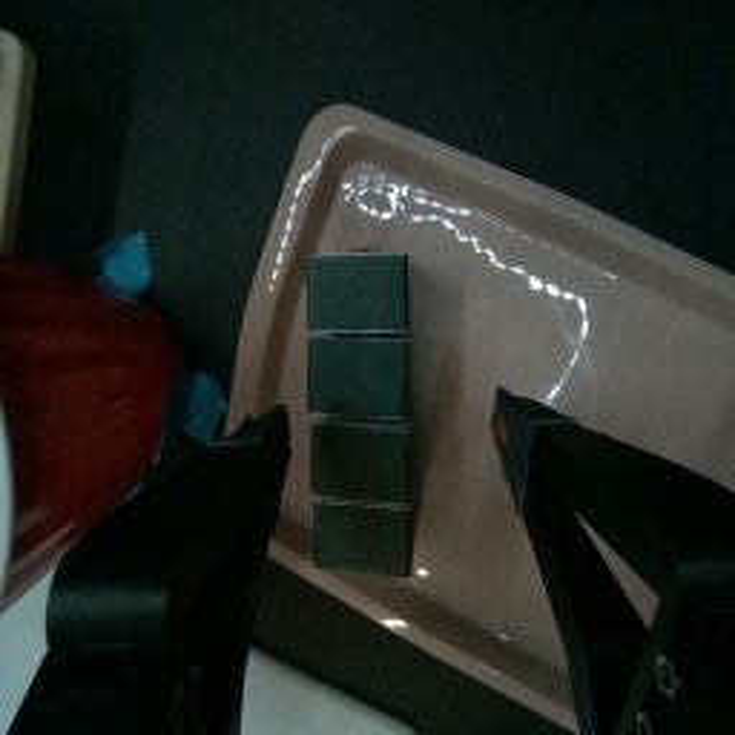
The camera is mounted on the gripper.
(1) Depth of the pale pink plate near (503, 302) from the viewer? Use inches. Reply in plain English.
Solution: That's 7.1 inches.
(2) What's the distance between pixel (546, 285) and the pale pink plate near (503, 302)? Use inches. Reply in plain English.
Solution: It comes to 0.7 inches.
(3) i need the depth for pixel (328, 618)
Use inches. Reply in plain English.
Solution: About 7.9 inches from the camera.
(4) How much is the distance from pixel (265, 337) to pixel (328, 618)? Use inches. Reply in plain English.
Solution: I'd say 3.9 inches.
